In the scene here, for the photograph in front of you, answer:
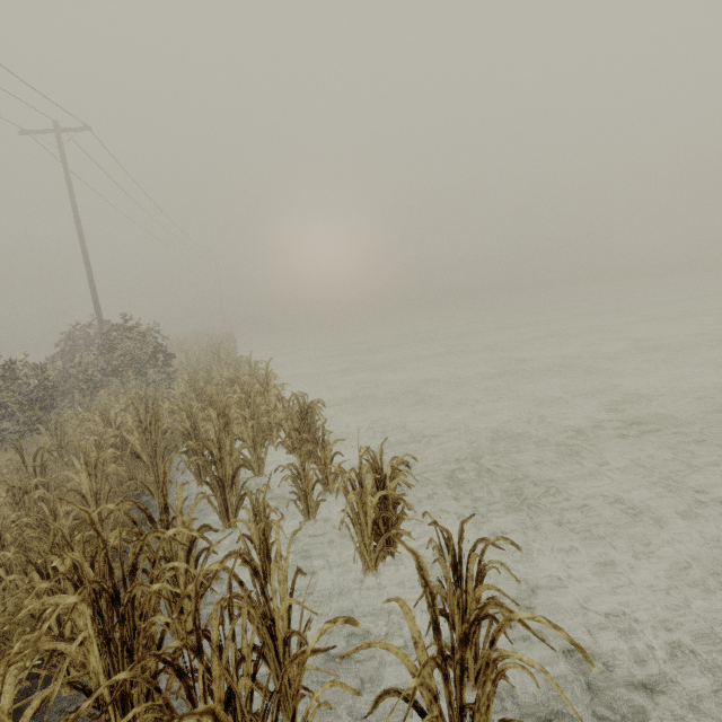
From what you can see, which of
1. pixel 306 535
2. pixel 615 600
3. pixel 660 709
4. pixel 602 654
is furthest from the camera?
pixel 306 535

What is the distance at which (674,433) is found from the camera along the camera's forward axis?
6555mm

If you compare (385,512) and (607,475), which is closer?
(385,512)

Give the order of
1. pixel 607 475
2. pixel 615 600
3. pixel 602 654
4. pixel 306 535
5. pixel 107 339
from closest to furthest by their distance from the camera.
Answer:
pixel 602 654 < pixel 615 600 < pixel 306 535 < pixel 607 475 < pixel 107 339

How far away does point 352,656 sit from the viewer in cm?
331

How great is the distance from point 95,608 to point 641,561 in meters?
5.02

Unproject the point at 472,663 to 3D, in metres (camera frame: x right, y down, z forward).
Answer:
(0.85, 2.31, 2.75)

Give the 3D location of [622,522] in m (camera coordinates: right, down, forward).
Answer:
(3.28, 2.03, 4.53)

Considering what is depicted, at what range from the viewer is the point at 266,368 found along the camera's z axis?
8258mm

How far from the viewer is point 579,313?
2495 cm

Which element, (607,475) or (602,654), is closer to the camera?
(602,654)

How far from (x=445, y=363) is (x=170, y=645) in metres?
13.9

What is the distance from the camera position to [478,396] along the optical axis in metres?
10.2

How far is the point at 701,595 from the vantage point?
11.3ft

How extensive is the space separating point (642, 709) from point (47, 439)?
9.96 meters

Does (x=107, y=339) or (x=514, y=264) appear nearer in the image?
(x=107, y=339)

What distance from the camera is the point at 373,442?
26.4 ft

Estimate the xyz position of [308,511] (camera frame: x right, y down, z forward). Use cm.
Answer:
(-76, 217, 521)

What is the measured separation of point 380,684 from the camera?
3039 mm
